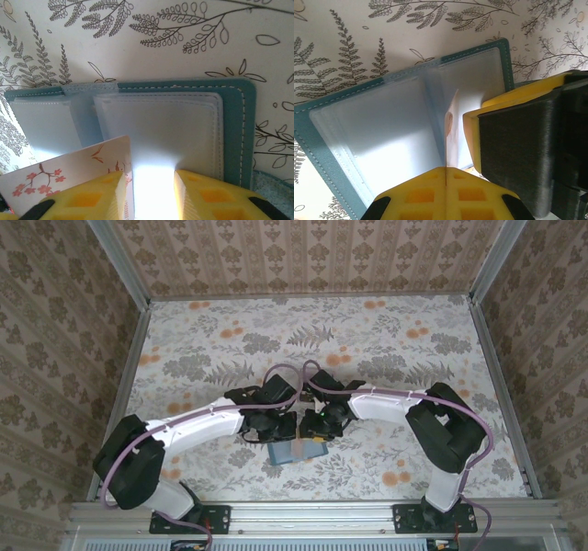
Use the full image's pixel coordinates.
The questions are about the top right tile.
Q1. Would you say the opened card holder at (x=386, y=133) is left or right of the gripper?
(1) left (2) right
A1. 1

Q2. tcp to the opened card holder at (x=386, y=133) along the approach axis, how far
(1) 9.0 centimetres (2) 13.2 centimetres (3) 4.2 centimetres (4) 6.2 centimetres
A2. 3

